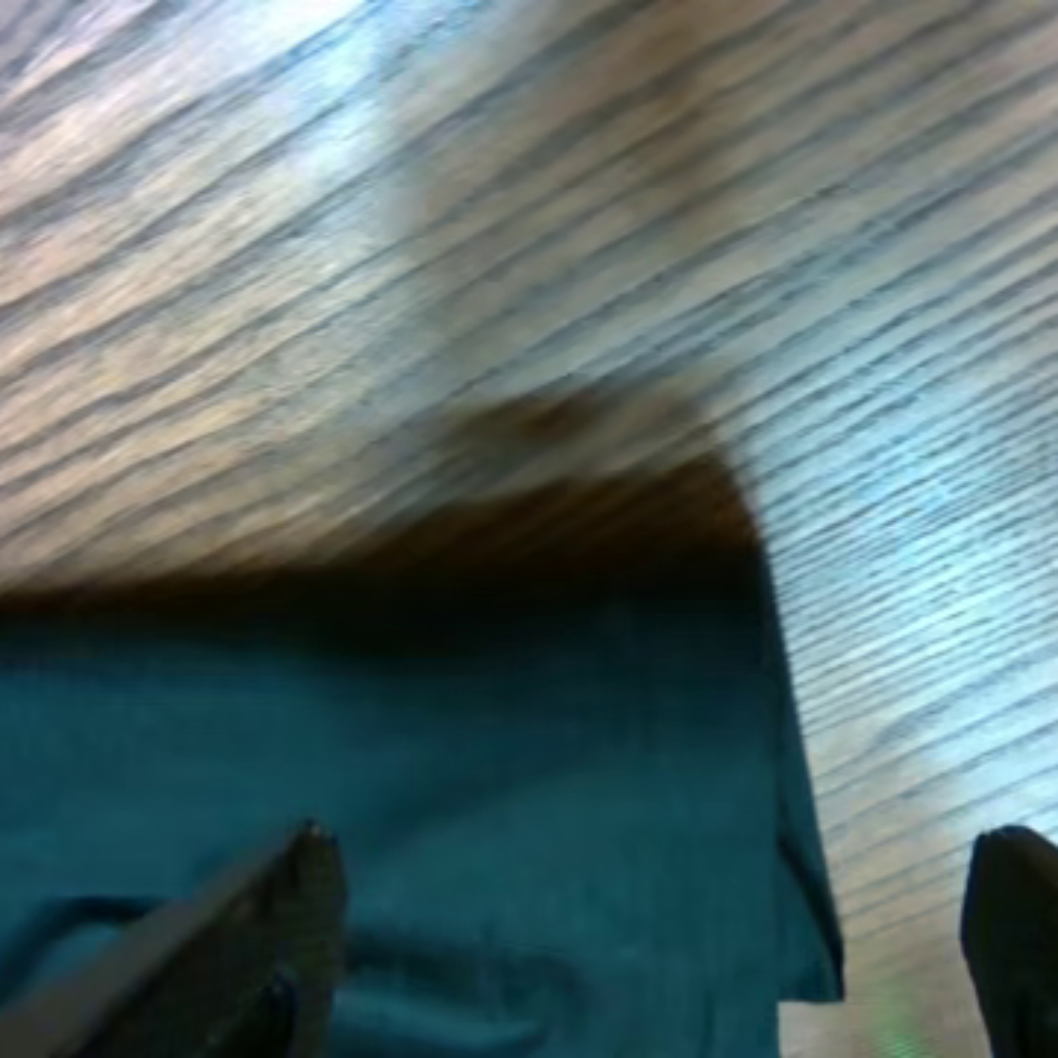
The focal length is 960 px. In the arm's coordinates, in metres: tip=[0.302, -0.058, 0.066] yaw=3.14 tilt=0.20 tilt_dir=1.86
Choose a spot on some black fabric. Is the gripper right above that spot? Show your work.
Black fabric: at (10, 768)
Spot straight below the gripper: (629, 481)
Gap right in the image ~ -0.120 m
Gap up in the image ~ -0.059 m
Image right, in the arm's axes = (cos(yaw), sin(yaw)) = (cos(3.14), sin(3.14)) = (-1.000, 0.002)
Image up, in the arm's axes = (-sin(yaw), cos(yaw)) = (-0.002, -1.000)
Move = gap right * image right + gap up * image up = -0.120 * (-1.000, 0.002) + (-0.059) * (-0.002, -1.000) = (0.120, 0.059) m
Goal = tip + move = (0.302, -0.058) + (0.120, 0.059) = (0.422, 0.001) m
Length of the move = sqrt(0.120**2 + 0.059**2) = 0.134 m
Lined up (within 0.02 m)? 0.134 >= 0.02, so no
